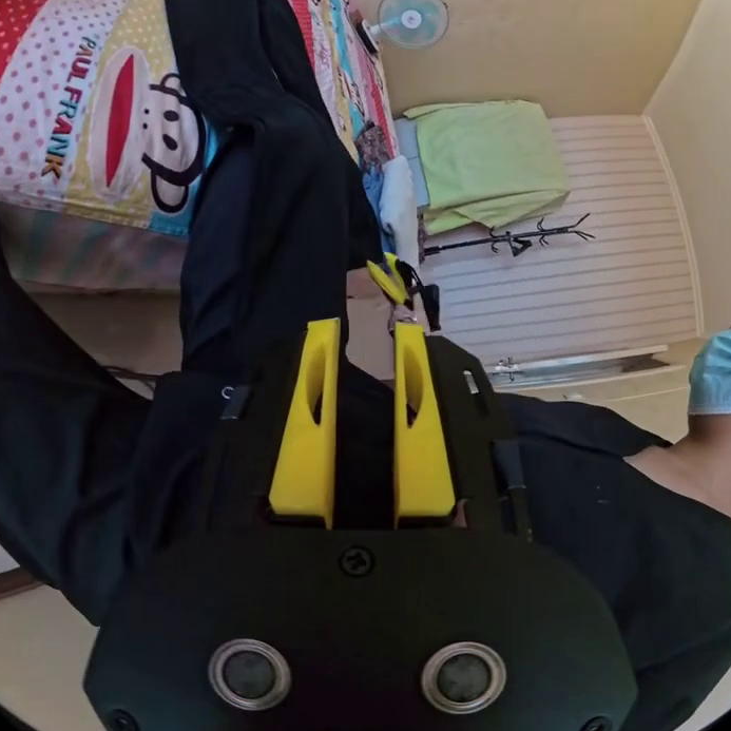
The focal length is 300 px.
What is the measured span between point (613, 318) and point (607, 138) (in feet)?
4.82

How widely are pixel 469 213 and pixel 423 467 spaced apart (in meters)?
2.12

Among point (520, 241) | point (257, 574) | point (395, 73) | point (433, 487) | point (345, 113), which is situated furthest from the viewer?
point (520, 241)

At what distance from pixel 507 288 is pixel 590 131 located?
5.089 feet

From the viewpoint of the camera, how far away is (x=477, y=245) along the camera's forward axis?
1970 mm

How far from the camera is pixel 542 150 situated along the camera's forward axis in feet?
4.86

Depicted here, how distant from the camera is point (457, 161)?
1622 mm

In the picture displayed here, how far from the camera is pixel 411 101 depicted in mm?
1532

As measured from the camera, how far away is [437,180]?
169.0 cm

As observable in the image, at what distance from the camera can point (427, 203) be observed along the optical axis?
1.75 meters

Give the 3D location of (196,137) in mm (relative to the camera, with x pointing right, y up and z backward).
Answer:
(-195, 250, -239)

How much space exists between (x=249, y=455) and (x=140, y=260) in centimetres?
40.9

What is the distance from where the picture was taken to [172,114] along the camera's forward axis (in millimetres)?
205

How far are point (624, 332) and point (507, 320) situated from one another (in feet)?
3.12

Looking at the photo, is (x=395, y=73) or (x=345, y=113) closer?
(x=345, y=113)

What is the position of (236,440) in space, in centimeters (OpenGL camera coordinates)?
(-3.5, -2.1, -7.7)

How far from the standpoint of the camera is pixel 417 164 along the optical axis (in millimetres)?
1709

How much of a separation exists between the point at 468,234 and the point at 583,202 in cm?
96.0

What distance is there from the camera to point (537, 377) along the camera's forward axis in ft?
4.82

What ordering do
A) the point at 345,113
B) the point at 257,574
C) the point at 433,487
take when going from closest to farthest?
the point at 257,574
the point at 433,487
the point at 345,113

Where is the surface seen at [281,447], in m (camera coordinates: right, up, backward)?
(-0.022, -0.022, -0.076)

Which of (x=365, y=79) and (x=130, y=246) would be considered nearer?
(x=130, y=246)

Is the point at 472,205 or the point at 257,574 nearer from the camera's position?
the point at 257,574
